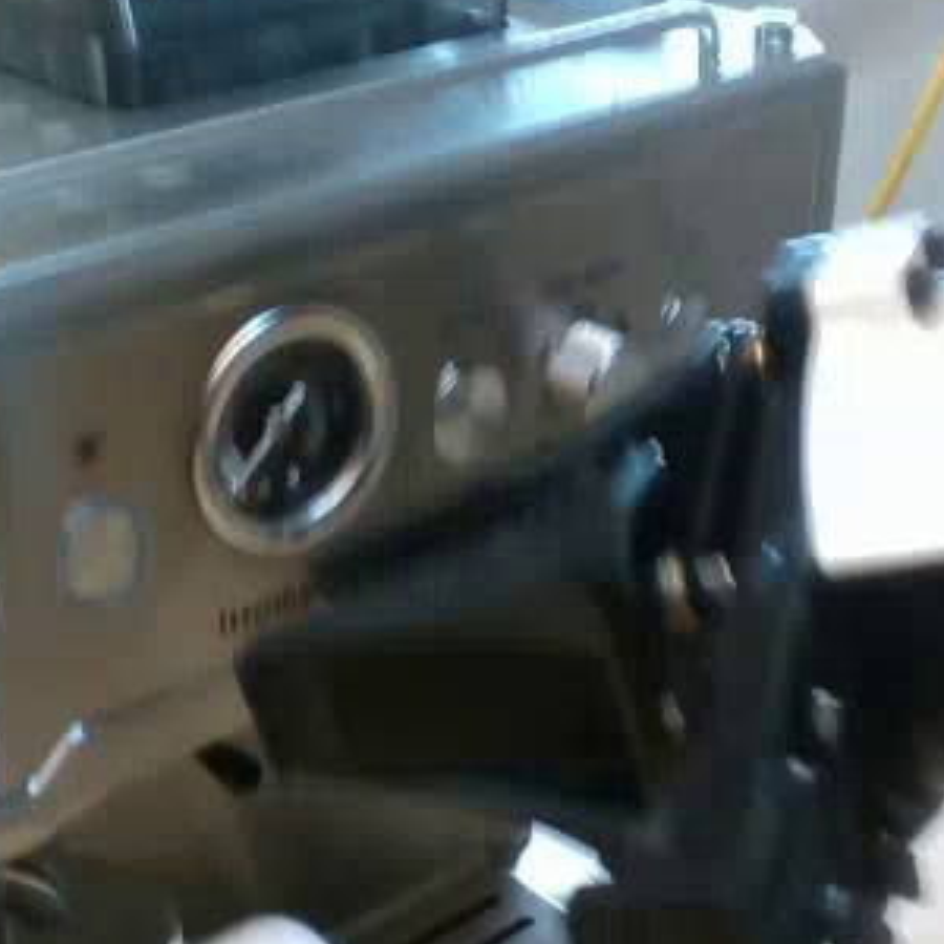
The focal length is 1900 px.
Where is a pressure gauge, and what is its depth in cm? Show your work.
Pixel: (300, 391)
Opposite edges: (295, 309), (295, 549)
Size in pixels = 549 − 309 = 240 px
Actual size ≈ 4.6 cm
Depth = focal length × actual size / size in pixels = 1900 × 4.6 / 240 = 36.4 cm
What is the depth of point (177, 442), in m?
0.330
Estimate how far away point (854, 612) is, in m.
0.221
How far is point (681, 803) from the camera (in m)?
0.203
